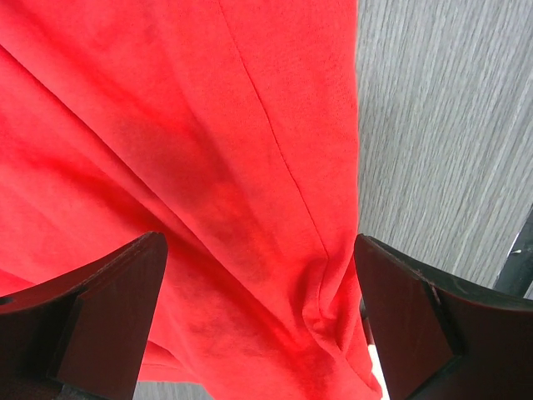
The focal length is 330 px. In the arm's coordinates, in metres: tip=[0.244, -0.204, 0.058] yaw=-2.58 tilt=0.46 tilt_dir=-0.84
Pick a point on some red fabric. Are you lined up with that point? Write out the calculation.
Red fabric: pixel (195, 121)
Spot straight below the gripper: (265, 212)
Error right in the image ≈ -0.035 m
Error up in the image ≈ 0.048 m
Image right, in the arm's axes = (cos(yaw), sin(yaw)) = (cos(-2.58), sin(-2.58)) = (-0.846, -0.533)
Image up, in the arm's axes = (-sin(yaw), cos(yaw)) = (0.533, -0.846)
Move = error right × image right + error up × image up = -0.035 × (-0.846, -0.533) + 0.048 × (0.533, -0.846) = (0.055, -0.022) m
Goal = tip + move = (0.244, -0.204) + (0.055, -0.022) = (0.299, -0.226) m
Distance to move = √(0.055² + (-0.022)²) = 0.059 m
Lined up (within 0.02 m)? 0.059 ≥ 0.02, so no
